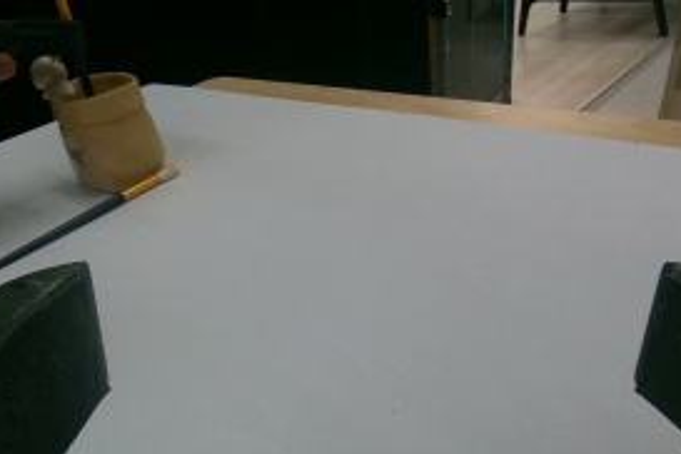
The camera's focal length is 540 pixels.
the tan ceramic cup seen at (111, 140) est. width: 7.3 cm
